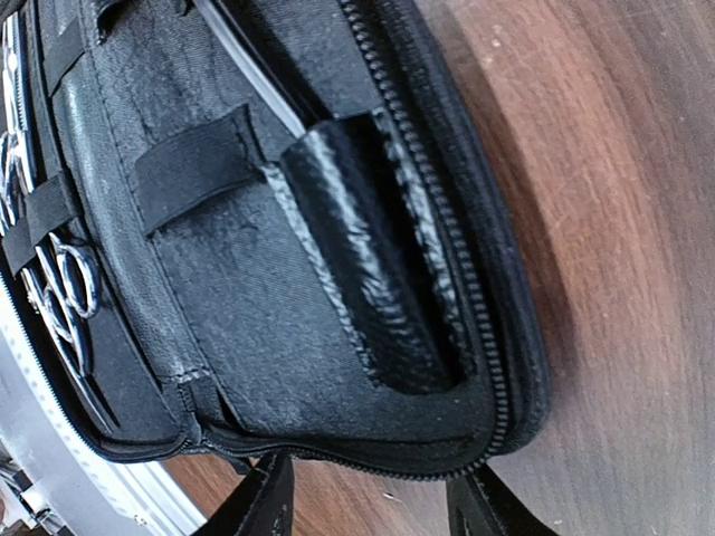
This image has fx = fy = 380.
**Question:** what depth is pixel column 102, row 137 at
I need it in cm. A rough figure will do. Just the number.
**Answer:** 9

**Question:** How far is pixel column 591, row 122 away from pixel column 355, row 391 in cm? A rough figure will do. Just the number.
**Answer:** 8

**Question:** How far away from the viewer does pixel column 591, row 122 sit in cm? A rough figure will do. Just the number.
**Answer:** 6

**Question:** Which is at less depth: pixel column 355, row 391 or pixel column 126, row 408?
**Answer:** pixel column 355, row 391

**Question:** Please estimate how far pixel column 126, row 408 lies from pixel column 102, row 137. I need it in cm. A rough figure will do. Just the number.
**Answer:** 11

